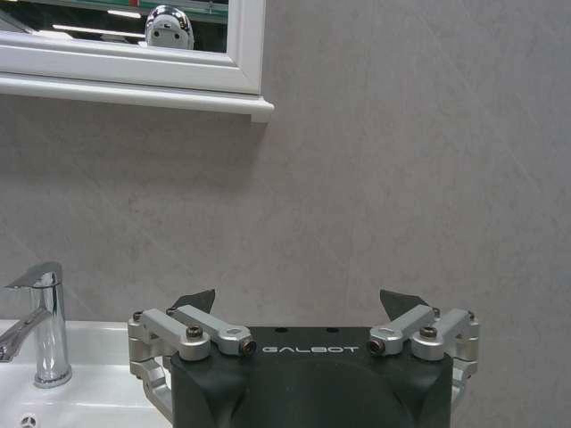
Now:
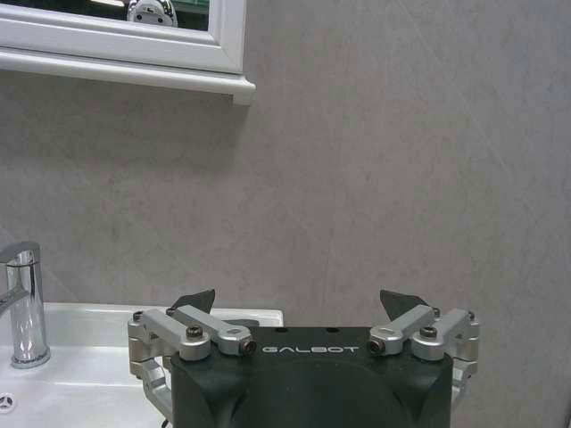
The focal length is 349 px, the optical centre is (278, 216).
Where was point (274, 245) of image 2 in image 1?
[293, 263]
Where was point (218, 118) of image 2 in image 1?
[236, 136]
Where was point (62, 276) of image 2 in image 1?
[84, 295]
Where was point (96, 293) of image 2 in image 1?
[116, 312]
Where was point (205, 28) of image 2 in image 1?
[223, 49]
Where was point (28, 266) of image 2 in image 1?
[50, 287]
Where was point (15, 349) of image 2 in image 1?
[38, 368]
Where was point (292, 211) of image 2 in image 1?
[311, 229]
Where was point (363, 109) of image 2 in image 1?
[382, 124]
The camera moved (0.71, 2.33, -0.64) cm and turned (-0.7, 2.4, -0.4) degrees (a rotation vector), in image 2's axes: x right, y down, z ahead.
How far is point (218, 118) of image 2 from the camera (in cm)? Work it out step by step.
In image 1: (236, 136)
Lens distortion: small
Without the rotation = (236, 136) rotated by (0.7, -2.4, 0.4) degrees = (222, 131)
Shift in y = 131 - 118 = 13 px
Pixels from centre = 131 - 216 = -85 px
Depth = (focal length · move down - pixels from centre · move ahead) / shift = (349 · 2.33 - (-85) · (-0.64)) / 13 = (813.17 - 54.4) / 13 = 758.77 / 13 = 58.4 cm
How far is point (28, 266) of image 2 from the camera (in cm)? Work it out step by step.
In image 1: (50, 287)
Lens distortion: small
Without the rotation = (50, 287) rotated by (0.7, -2.4, 0.4) degrees = (29, 283)
Shift in y = 283 - 266 = 17 px
Pixels from centre = 283 - 216 = 67 px
Depth = (focal length · move down - pixels from centre · move ahead) / shift = (349 · 2.33 - 67 · (-0.64)) / 17 = (813.17 - (-42.88)) / 17 = 856.05 / 17 = 50.4 cm
